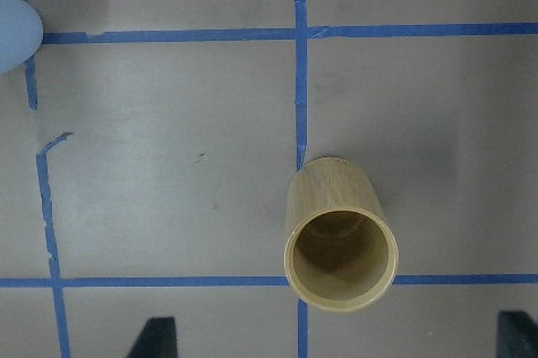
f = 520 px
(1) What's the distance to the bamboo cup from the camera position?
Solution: Roughly 45.8 centimetres.
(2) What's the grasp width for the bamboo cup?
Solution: Somewhere near 7.6 centimetres.
